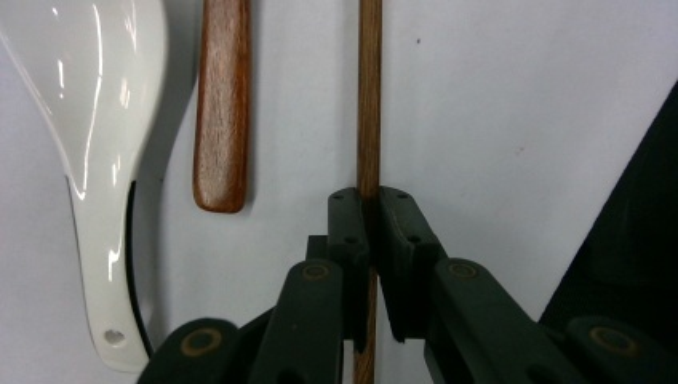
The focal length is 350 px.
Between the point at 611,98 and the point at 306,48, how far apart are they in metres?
0.094

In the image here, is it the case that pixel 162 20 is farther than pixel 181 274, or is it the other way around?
pixel 181 274

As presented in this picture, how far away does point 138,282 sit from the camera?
0.365 ft

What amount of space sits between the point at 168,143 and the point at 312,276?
0.066 m

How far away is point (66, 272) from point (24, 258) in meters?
0.013

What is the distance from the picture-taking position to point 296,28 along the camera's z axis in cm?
9.8

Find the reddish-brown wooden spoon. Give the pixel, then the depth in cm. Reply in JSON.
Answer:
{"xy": [223, 104], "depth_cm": 9.7}

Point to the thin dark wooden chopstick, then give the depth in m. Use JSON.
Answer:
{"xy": [370, 96], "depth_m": 0.102}

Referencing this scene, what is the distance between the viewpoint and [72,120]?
9.1cm

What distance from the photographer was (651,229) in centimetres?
11.6

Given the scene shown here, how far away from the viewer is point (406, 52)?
0.101 m

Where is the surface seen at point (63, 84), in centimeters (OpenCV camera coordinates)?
(-7.1, -2.8, 8.9)

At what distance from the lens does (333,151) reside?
106 millimetres

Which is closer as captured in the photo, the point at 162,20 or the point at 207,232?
the point at 162,20

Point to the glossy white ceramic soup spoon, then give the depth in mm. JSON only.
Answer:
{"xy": [96, 143], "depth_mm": 92}

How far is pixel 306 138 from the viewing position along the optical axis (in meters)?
0.105

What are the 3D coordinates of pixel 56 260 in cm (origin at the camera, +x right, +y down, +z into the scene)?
(-9.0, 2.2, 11.0)

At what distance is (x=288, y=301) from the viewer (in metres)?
0.060

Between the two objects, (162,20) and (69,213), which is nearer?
(162,20)

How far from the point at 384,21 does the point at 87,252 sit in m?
0.107
